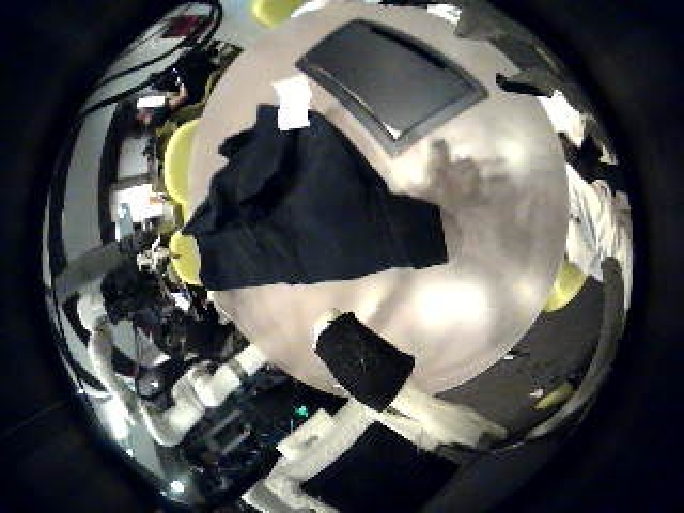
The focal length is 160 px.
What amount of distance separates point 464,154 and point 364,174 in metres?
0.101

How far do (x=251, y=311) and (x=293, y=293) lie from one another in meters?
0.207

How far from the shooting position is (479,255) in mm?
123

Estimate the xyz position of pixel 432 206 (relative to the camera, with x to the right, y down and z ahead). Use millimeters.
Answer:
(84, -40, 124)

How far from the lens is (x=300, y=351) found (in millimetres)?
317

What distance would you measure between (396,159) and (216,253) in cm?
45.6

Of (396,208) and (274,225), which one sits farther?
(274,225)

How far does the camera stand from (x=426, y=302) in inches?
6.38

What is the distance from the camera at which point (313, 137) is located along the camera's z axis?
0.150m

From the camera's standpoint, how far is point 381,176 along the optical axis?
15.3 cm

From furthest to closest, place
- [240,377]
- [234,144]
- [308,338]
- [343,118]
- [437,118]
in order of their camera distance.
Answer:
[240,377]
[308,338]
[234,144]
[343,118]
[437,118]

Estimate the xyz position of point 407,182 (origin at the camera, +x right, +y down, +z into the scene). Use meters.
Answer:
(0.069, -0.068, 0.142)

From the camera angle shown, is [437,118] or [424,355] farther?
[424,355]

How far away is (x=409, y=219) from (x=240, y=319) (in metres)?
0.548

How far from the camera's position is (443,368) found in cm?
16.7

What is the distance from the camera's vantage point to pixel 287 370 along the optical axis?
0.395 m

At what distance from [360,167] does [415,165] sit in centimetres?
5.5

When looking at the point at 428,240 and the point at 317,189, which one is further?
the point at 317,189

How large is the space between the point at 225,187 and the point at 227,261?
0.803 ft

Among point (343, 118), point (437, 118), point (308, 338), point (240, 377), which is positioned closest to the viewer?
point (437, 118)

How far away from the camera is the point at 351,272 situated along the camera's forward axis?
0.553 feet

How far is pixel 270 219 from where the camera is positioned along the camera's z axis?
21.4 centimetres

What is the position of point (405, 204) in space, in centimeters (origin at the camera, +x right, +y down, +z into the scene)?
(5.5, -3.9, 12.2)
